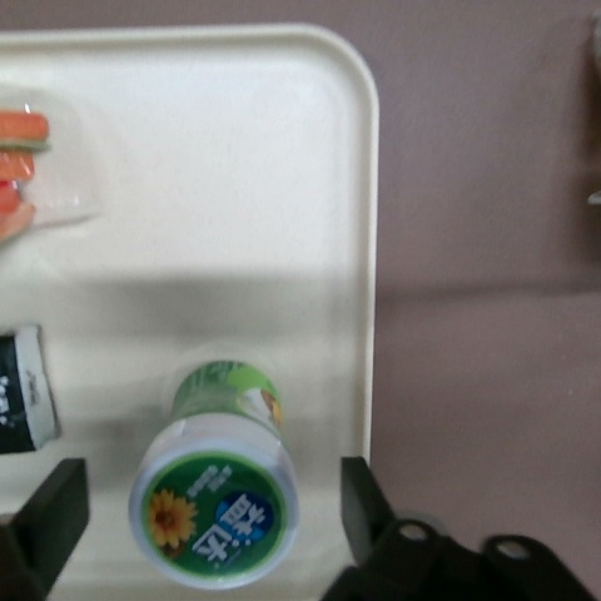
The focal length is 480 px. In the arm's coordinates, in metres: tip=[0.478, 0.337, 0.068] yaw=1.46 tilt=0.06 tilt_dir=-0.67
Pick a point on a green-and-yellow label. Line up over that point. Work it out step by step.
Green-and-yellow label: at (213, 507)
Going straight down, the gripper lands at: (218, 466)
Offset right in the picture ≈ -0.002 m
Offset up in the picture ≈ -0.009 m
Picture right, in the arm's axes = (cos(yaw), sin(yaw)) = (cos(1.46), sin(1.46)) = (0.111, 0.994)
Picture up, in the arm's axes = (-sin(yaw), cos(yaw)) = (-0.994, 0.111)
Move = offset right × picture right + offset up × picture up = -0.002 × (0.111, 0.994) + (-0.009) × (-0.994, 0.111) = (0.009, -0.003) m
New position = tip + move = (0.478, 0.337) + (0.009, -0.003) = (0.487, 0.334) m
Distance to move = √(0.009² + (-0.003)²) = 0.009 m
Lined up to begin with (within 0.02 m)? 0.009 < 0.02, so yes
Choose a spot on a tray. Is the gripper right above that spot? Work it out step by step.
Tray: at (231, 243)
Going straight down, the gripper lands at: (218, 466)
Offset right in the picture ≈ 0.001 m
Offset up in the picture ≈ 0.067 m
Picture right, in the arm's axes = (cos(yaw), sin(yaw)) = (cos(1.46), sin(1.46)) = (0.111, 0.994)
Picture up, in the arm's axes = (-sin(yaw), cos(yaw)) = (-0.994, 0.111)
Move = offset right × picture right + offset up × picture up = 0.001 × (0.111, 0.994) + 0.067 × (-0.994, 0.111) = (-0.066, 0.008) m
New position = tip + move = (0.478, 0.337) + (-0.066, 0.008) = (0.412, 0.345) m
Distance to move = √((-0.066)² + 0.008²) = 0.066 m
Lined up (within 0.02 m)? 0.066 ≥ 0.02, so no
